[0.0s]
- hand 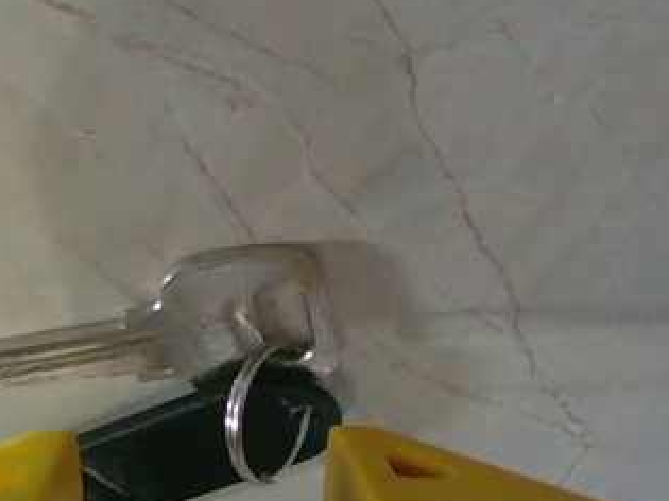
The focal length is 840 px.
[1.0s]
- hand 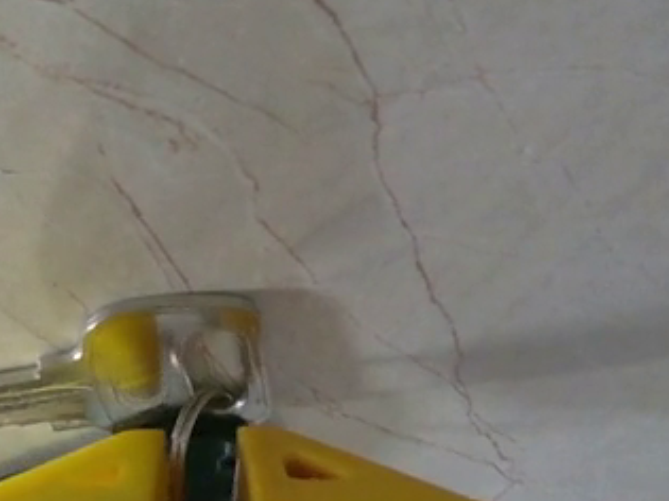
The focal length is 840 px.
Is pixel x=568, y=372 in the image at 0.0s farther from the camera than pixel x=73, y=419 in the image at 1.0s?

yep

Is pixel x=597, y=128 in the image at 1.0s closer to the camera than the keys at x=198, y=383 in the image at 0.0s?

yep

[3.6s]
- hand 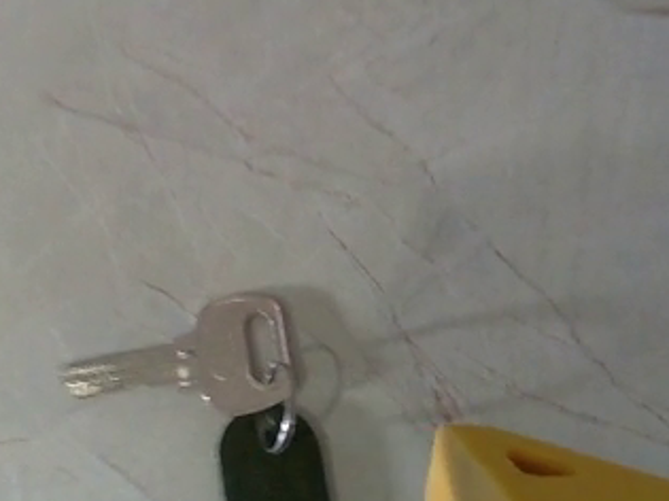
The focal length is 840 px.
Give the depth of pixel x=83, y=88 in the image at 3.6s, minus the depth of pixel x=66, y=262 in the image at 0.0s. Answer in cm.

9.7 cm

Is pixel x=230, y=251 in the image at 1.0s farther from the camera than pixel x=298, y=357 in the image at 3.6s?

nope

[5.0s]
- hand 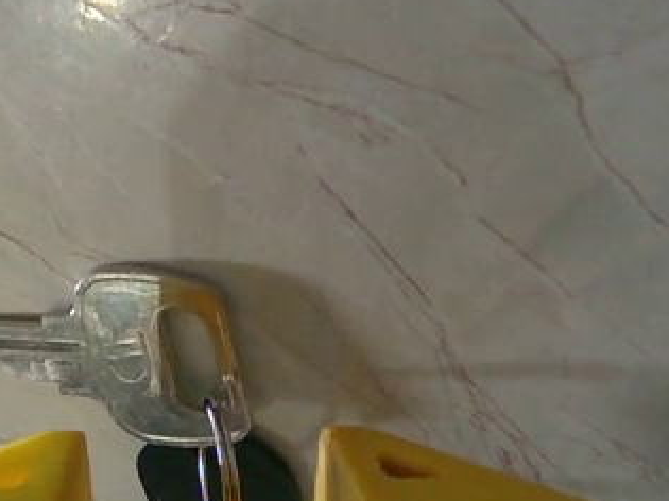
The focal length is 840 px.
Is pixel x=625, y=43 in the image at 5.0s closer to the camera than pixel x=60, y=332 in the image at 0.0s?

yep

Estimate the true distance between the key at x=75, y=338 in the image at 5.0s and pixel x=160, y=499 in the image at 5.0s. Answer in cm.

roughly 2.7 cm

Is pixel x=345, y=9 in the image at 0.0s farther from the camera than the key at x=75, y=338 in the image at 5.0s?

nope

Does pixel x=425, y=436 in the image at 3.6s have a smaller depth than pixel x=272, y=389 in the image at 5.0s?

nope

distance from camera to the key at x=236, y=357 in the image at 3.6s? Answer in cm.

roughly 18.3 cm

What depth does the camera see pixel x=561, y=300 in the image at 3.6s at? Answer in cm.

roughly 17.7 cm

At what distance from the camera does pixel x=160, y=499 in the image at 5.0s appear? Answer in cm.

roughly 11.5 cm

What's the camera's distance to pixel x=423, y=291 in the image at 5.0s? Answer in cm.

roughly 8.8 cm

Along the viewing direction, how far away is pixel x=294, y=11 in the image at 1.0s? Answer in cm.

roughly 6.5 cm

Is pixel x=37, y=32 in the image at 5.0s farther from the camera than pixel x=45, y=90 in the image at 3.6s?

nope

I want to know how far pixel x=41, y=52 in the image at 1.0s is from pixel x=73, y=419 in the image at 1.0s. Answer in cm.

roughly 5.0 cm

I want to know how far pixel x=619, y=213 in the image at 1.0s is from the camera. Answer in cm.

roughly 9.2 cm

